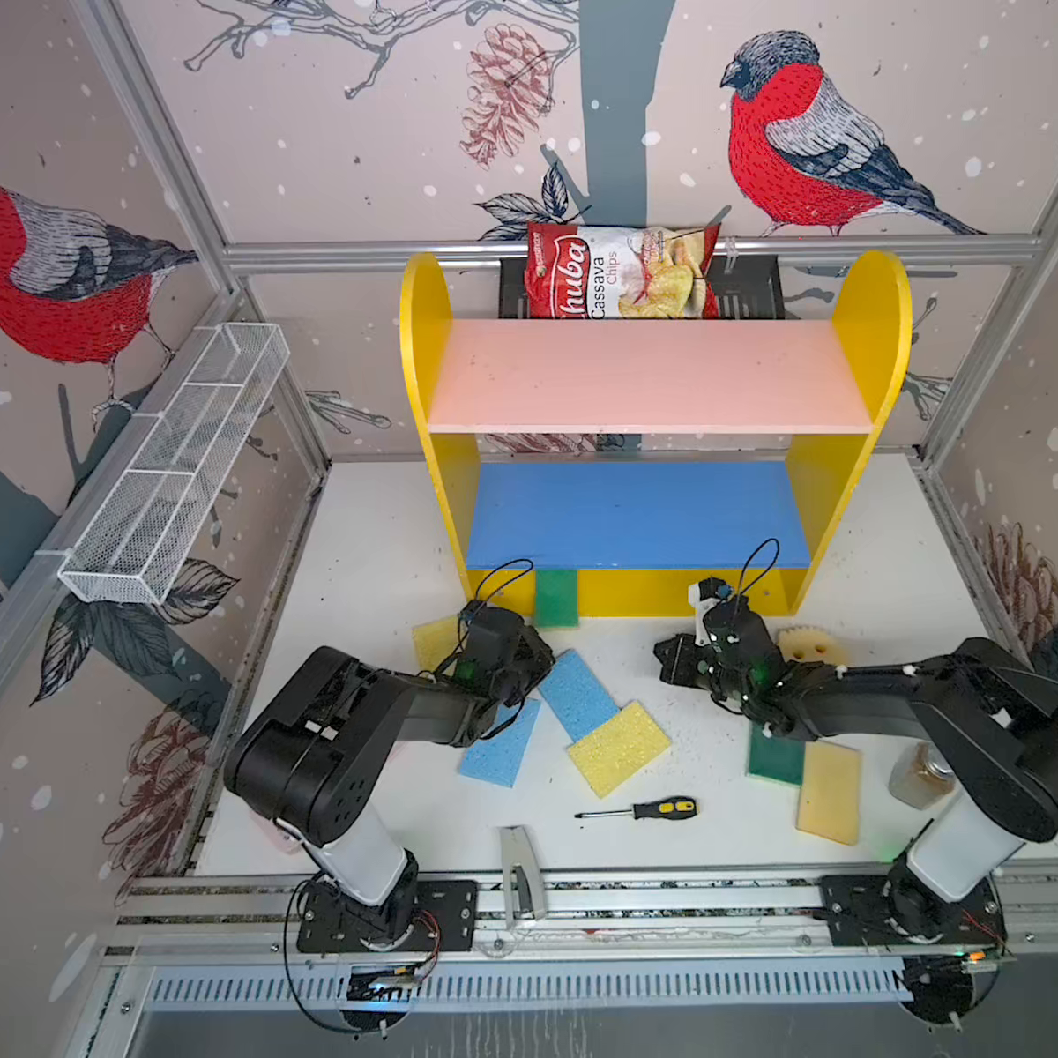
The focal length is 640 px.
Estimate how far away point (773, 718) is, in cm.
68.9
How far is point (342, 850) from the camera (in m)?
0.540
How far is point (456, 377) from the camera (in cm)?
75.4
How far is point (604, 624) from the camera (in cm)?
97.7
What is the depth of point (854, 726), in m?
0.614
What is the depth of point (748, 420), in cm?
70.2
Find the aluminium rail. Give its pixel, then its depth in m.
(1053, 908), 0.762 m
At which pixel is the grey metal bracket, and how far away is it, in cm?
(516, 851), 77.8 cm
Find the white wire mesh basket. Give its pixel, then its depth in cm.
(131, 547), 71.0 cm
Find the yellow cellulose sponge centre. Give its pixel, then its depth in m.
(621, 745), 0.868 m
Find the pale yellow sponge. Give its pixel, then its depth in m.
(830, 773), 0.843 m
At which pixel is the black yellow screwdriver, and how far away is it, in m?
(666, 807), 0.808 m
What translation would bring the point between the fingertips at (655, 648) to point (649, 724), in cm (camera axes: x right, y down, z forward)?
-1.3, 9.5, -4.4
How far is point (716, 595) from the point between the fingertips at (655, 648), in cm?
14.0
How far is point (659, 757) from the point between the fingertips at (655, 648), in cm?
14.8
